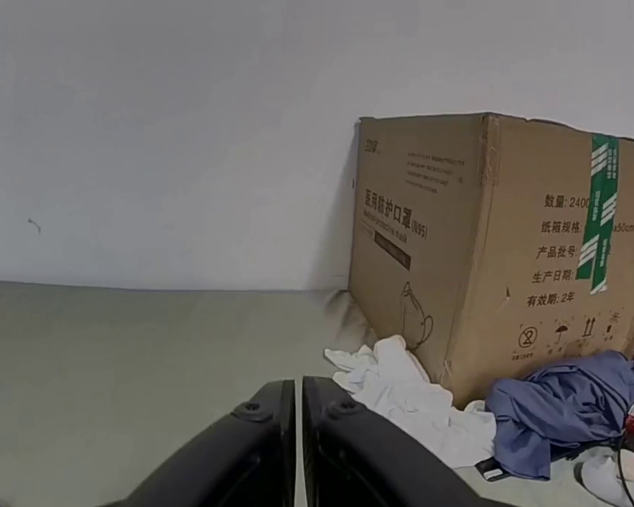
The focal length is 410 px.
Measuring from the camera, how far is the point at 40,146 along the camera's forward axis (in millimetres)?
928

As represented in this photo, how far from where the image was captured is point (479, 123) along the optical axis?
1.749 ft

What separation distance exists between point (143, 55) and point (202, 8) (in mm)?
200

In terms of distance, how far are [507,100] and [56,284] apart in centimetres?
148.1

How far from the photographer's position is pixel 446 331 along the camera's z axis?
64.0 centimetres

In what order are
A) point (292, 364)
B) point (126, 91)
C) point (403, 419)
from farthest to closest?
point (126, 91), point (292, 364), point (403, 419)

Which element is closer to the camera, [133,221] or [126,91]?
[126,91]

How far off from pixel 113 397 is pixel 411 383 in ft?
1.647

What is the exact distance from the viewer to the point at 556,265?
0.603 m

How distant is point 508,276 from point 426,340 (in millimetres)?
199

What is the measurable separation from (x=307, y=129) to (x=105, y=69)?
1.893 feet

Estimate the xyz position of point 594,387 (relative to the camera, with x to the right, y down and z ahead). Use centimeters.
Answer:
(45.7, 23.4, 55.8)

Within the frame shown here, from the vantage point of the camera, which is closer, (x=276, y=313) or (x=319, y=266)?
(x=276, y=313)

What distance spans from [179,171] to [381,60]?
2.091ft

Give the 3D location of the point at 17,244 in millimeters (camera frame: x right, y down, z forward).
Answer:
(-874, -2, 988)

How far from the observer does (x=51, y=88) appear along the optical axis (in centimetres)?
88.9

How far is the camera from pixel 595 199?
0.586m

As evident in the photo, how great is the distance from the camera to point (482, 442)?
0.534 meters

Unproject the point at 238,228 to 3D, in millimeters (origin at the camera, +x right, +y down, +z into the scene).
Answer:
(-217, -66, 1106)

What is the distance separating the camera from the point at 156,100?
962 mm

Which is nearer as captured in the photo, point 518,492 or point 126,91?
point 518,492

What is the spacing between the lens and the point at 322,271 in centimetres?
119.4

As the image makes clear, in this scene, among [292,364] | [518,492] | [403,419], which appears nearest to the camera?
[518,492]
